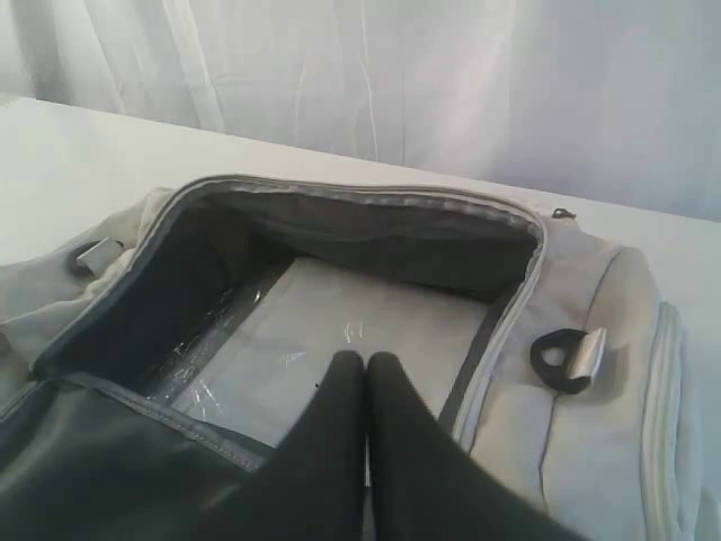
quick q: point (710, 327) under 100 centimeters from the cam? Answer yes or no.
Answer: yes
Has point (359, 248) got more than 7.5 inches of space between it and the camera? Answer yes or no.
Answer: yes
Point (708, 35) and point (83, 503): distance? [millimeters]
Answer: 693 millimeters
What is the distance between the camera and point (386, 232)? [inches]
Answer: 17.9 inches
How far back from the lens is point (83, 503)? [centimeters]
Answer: 32.7 centimeters
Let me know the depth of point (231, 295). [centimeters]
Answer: 52.1 centimeters
